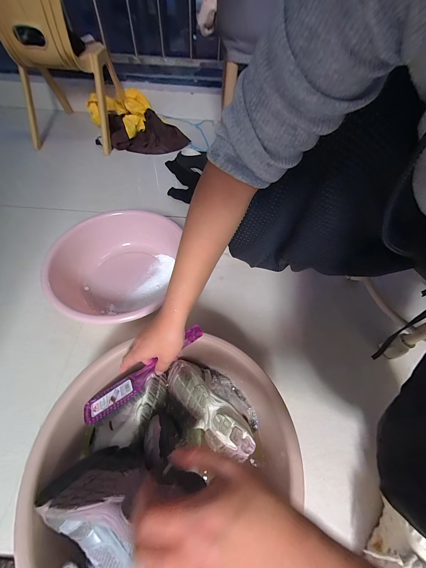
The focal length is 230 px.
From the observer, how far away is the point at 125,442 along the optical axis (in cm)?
38.4

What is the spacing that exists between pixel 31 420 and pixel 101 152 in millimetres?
1031

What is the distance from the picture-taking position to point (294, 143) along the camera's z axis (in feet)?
0.792

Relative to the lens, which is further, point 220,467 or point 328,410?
point 328,410

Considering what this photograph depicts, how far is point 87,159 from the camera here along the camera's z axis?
1.042 metres

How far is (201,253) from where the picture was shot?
318 mm

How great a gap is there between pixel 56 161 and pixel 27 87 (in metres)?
0.255

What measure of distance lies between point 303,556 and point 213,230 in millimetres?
308

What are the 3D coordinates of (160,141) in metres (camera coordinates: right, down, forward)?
(-0.246, -0.664, 1.091)

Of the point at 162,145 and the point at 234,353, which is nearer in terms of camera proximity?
the point at 234,353

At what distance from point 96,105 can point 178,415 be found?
1312 mm

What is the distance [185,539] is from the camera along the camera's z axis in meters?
0.169

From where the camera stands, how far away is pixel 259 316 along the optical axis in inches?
24.24

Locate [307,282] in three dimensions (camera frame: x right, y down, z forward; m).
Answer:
(0.256, -0.003, 0.637)

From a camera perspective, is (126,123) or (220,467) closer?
(220,467)

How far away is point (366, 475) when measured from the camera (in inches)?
17.16

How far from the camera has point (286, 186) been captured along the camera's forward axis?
0.340 metres

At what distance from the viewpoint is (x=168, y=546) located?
0.171 m

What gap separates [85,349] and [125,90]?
4.203ft

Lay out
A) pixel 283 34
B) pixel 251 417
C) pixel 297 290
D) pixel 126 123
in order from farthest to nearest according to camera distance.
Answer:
1. pixel 126 123
2. pixel 297 290
3. pixel 251 417
4. pixel 283 34

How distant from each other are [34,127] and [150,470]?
1.248m

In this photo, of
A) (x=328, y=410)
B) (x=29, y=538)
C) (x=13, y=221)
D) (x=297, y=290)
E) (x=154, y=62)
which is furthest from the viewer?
(x=154, y=62)

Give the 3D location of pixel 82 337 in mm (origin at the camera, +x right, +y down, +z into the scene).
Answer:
(-306, 126, 550)
